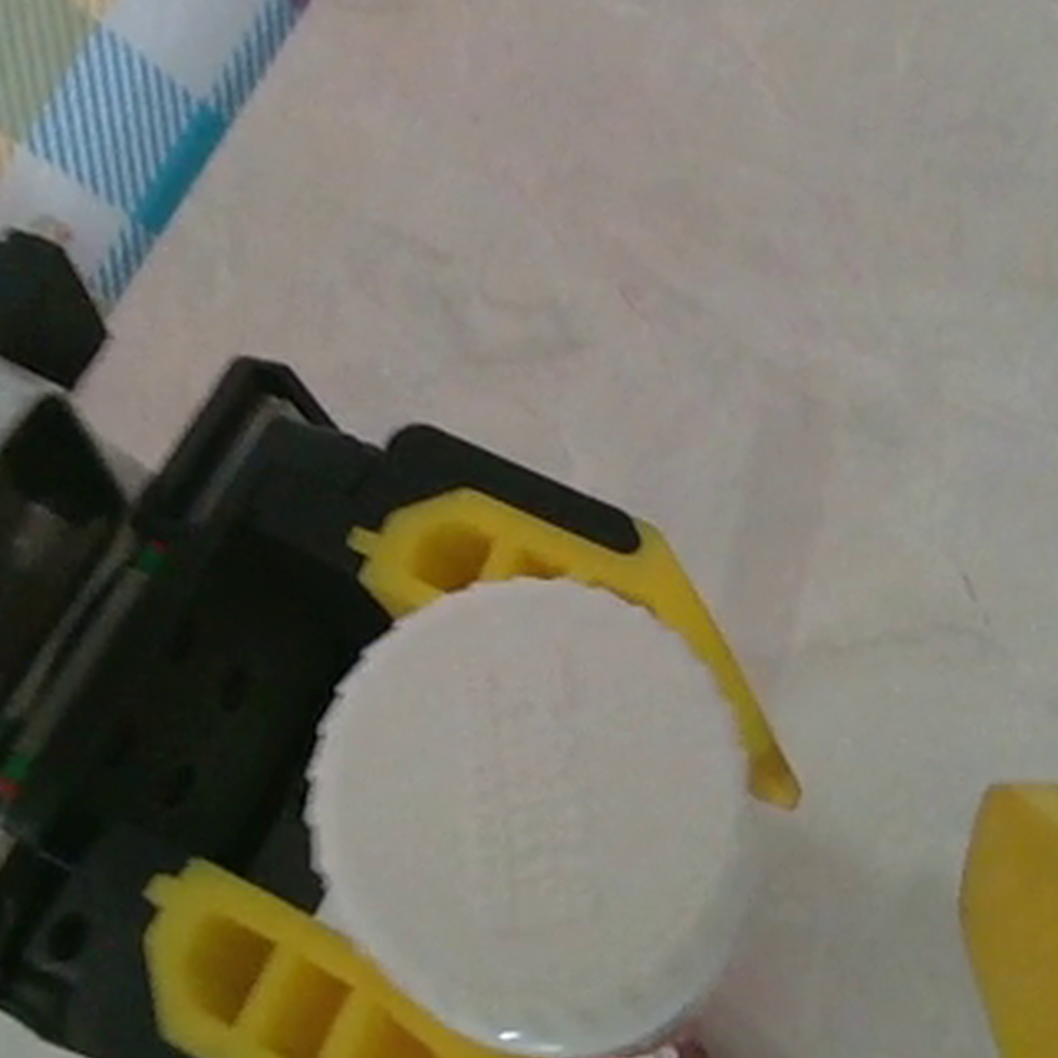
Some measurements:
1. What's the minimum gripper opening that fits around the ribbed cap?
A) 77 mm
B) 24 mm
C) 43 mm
C)
